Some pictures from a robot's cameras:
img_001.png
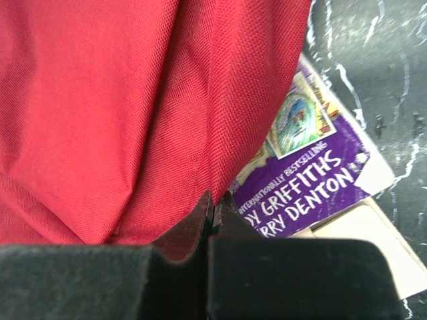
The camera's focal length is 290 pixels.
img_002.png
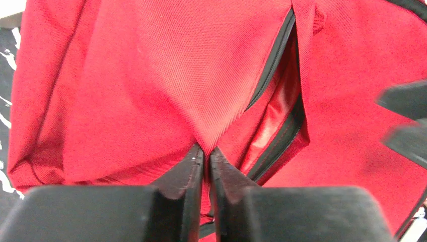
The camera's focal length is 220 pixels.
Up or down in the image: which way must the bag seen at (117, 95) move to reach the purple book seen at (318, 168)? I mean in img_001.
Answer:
down
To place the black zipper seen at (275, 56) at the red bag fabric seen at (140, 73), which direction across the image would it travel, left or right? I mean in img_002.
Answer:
left
